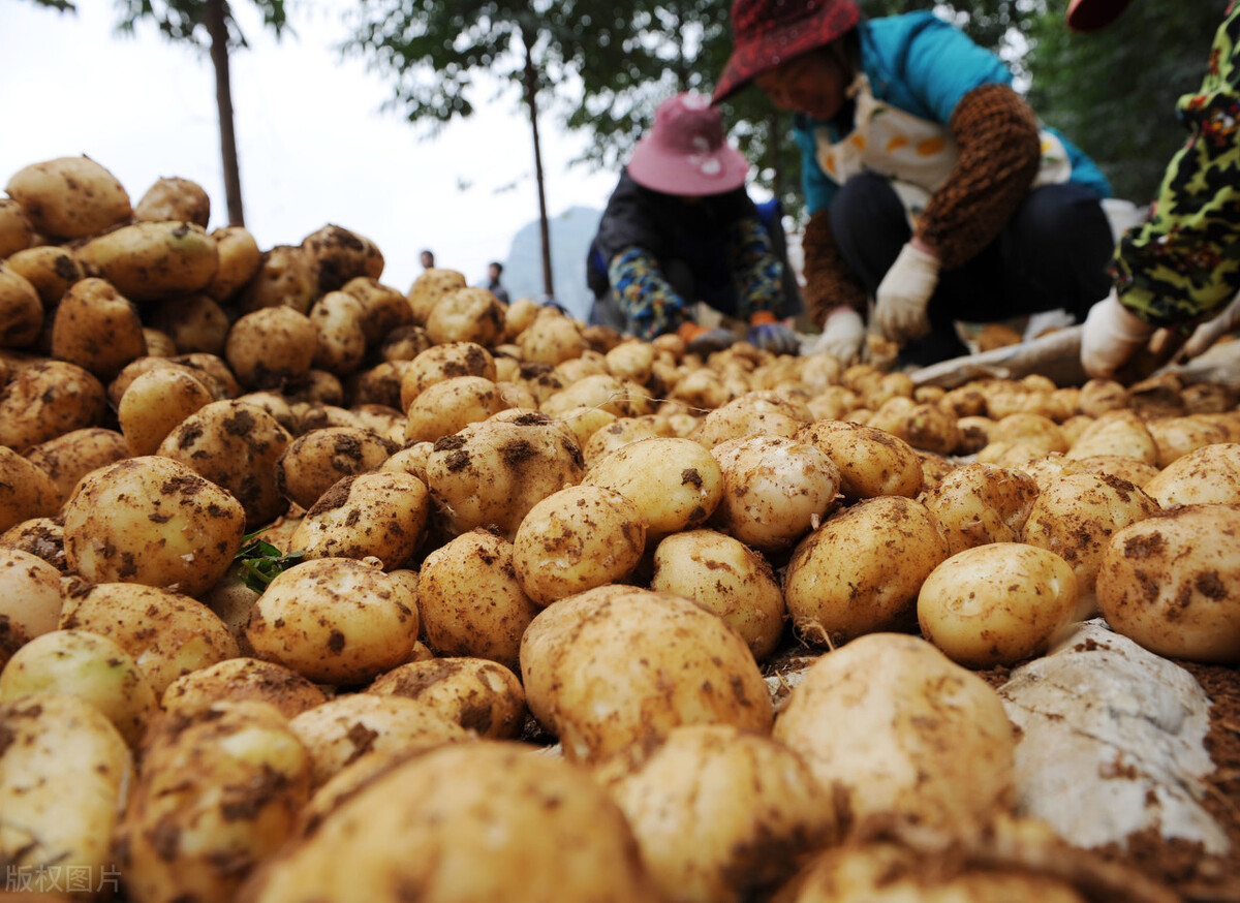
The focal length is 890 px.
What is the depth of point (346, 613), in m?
0.649
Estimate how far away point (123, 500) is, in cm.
68.9
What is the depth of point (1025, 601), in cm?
62.7
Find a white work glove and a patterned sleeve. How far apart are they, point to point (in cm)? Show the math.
White work glove: at (906, 296), depth ≈ 151.6 cm
Patterned sleeve: at (982, 173), depth ≈ 141.1 cm
Difference across the image ≈ 19.6 cm
Depth difference = 151.6 − 141.1 = 10.5 cm
Total distance = √(difference across the image² + depth difference²) = √(19.6² + 10.5²) = 22.2 cm
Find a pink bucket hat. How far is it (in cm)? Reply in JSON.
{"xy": [687, 150], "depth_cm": 200.3}
